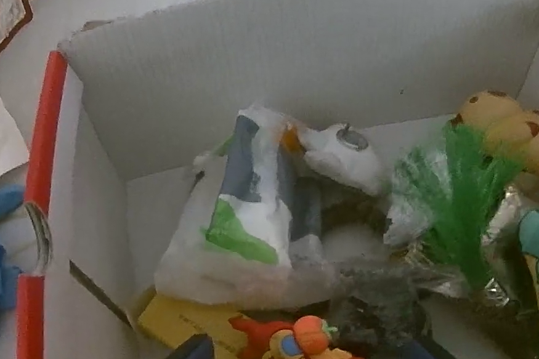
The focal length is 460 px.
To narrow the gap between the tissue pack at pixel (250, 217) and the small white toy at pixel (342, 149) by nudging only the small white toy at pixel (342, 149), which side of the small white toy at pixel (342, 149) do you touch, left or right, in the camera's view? right
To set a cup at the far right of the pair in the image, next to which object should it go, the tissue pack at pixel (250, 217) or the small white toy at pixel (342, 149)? the small white toy
